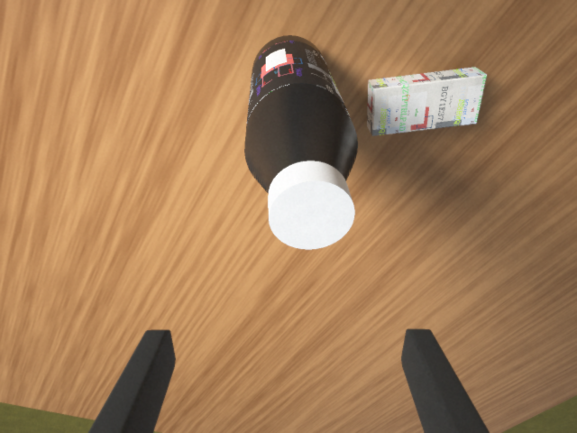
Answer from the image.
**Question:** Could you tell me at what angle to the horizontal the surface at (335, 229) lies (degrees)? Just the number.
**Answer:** 0

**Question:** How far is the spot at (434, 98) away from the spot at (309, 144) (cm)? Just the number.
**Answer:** 15.2

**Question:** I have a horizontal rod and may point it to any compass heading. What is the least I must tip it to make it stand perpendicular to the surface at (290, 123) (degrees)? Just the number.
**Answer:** 22

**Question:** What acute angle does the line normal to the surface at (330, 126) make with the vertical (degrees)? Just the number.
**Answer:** 68

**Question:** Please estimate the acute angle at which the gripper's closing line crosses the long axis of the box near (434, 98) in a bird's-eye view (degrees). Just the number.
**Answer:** 6

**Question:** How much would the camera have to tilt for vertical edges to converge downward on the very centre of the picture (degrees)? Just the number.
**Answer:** 38

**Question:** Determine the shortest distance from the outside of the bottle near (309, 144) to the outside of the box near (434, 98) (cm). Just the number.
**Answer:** 2.9

